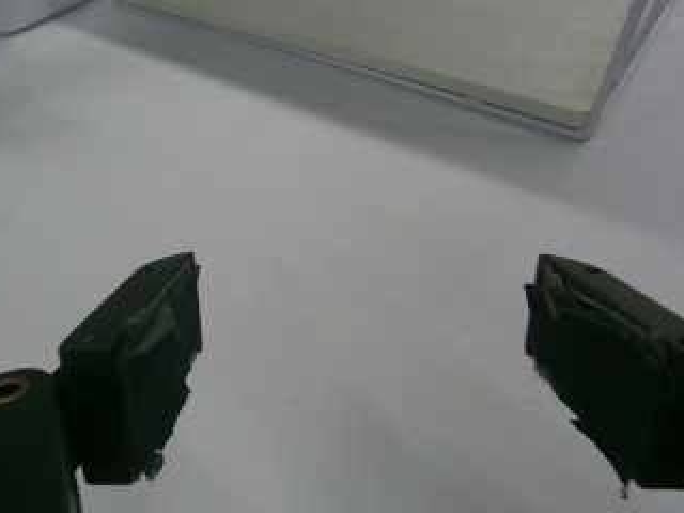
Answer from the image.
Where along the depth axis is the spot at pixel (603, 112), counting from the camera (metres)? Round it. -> Close to 0.24 metres.
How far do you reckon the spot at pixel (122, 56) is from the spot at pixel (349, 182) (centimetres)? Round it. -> The distance is about 22 centimetres.
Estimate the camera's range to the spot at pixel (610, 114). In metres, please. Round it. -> About 0.24 metres.
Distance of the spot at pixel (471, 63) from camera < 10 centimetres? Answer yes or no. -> No.
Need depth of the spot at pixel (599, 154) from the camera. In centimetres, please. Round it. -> Approximately 23 centimetres.
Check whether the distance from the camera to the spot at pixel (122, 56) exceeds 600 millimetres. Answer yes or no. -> No.
